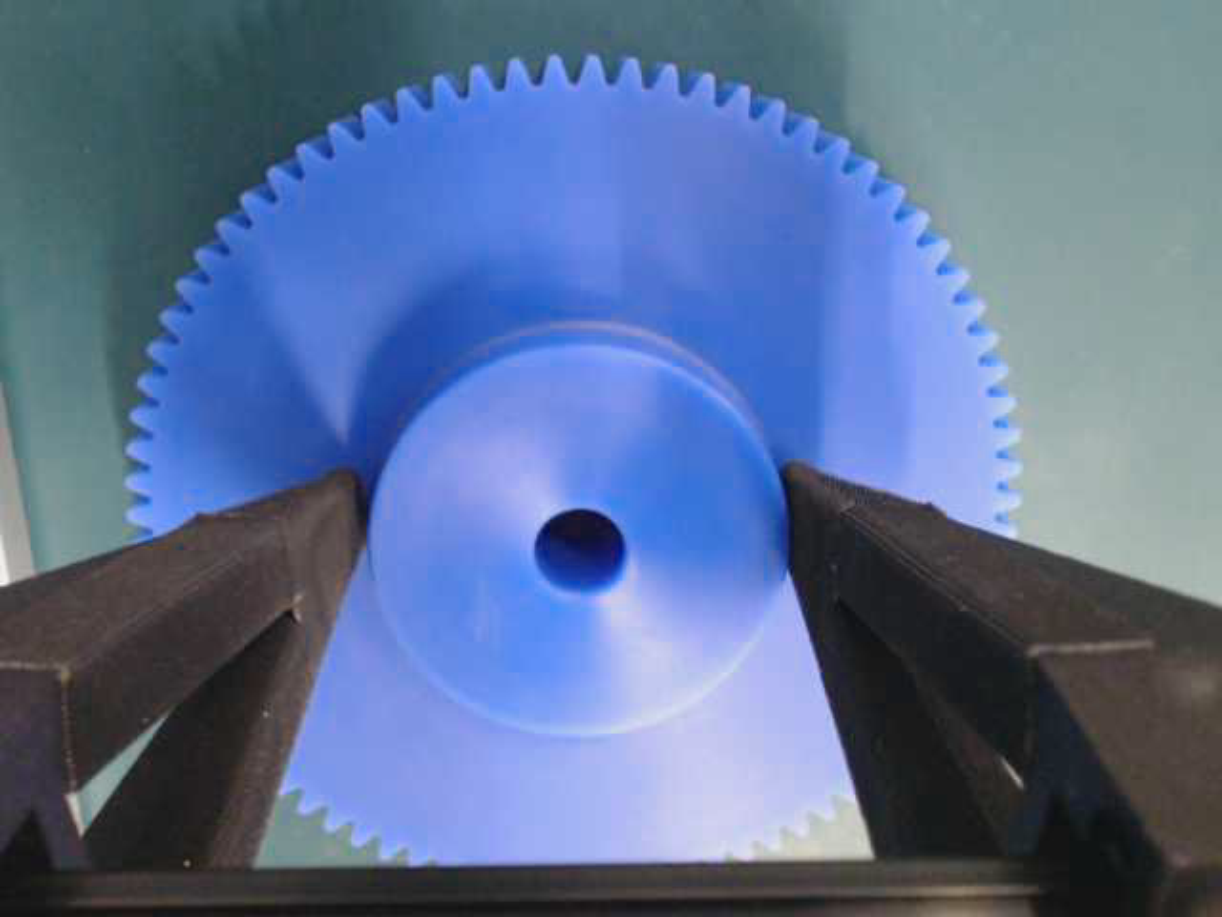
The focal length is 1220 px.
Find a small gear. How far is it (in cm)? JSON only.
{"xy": [575, 381], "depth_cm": 16.2}
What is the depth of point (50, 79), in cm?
16.6
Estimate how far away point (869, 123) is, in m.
0.172
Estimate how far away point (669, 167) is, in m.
0.164
